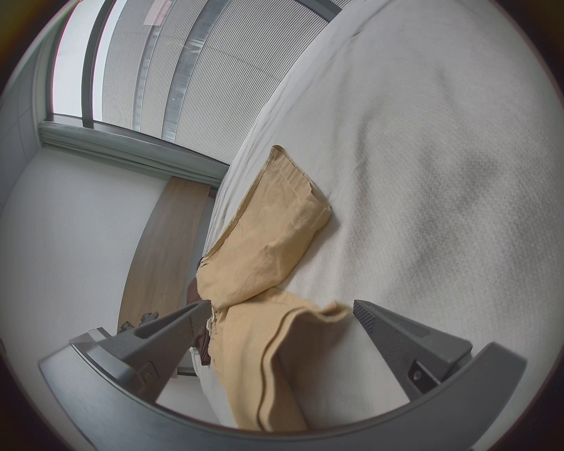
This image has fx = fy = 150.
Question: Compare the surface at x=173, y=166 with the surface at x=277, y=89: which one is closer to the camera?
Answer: Of the surface at x=173, y=166 and the surface at x=277, y=89, the lower depth value goes to the surface at x=277, y=89.

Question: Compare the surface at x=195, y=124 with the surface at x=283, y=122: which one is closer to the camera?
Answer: Of the surface at x=195, y=124 and the surface at x=283, y=122, the lower depth value goes to the surface at x=283, y=122.

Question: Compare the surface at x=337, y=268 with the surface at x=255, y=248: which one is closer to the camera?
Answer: Of the surface at x=337, y=268 and the surface at x=255, y=248, the lower depth value goes to the surface at x=337, y=268.

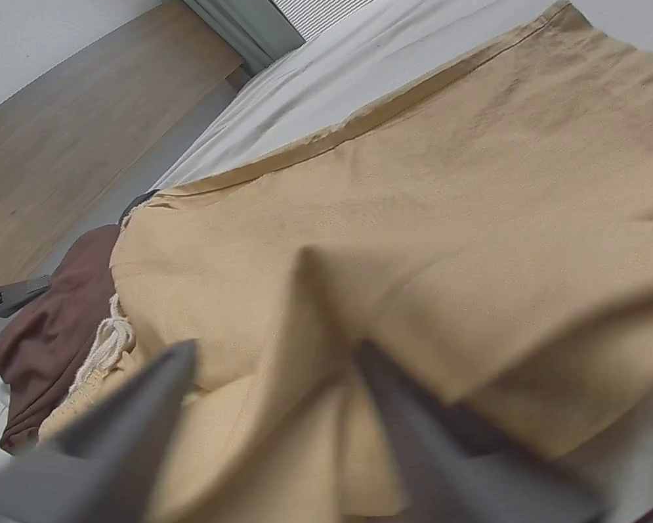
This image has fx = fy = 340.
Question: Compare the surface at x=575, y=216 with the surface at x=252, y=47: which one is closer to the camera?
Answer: Of the surface at x=575, y=216 and the surface at x=252, y=47, the lower depth value goes to the surface at x=575, y=216.

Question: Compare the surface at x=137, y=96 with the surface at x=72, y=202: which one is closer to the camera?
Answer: Of the surface at x=137, y=96 and the surface at x=72, y=202, the lower depth value goes to the surface at x=72, y=202.

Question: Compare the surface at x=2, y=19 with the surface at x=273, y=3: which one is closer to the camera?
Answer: Of the surface at x=2, y=19 and the surface at x=273, y=3, the lower depth value goes to the surface at x=2, y=19.

